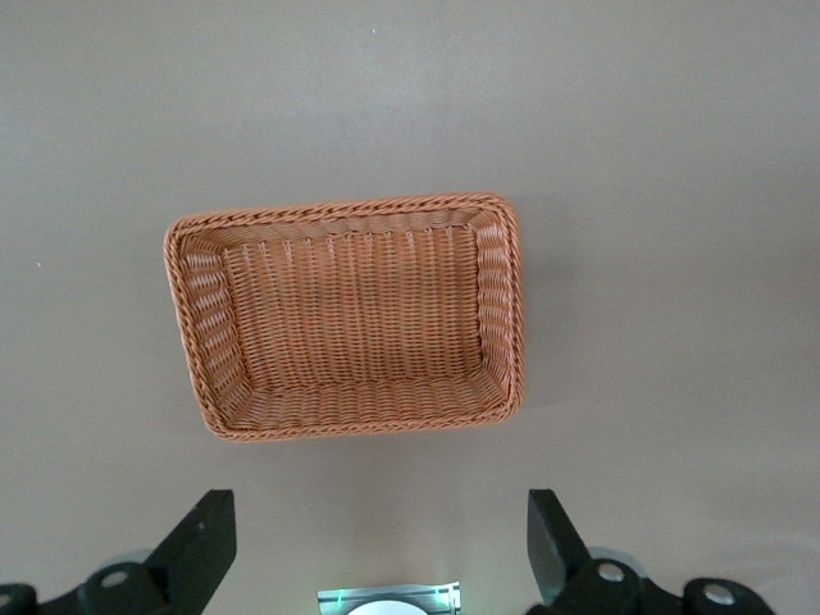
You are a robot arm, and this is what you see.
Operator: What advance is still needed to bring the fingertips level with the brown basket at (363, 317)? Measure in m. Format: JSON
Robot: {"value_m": 0.393}
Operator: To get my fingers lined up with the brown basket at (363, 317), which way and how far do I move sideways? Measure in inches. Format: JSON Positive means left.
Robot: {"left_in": 1.9}
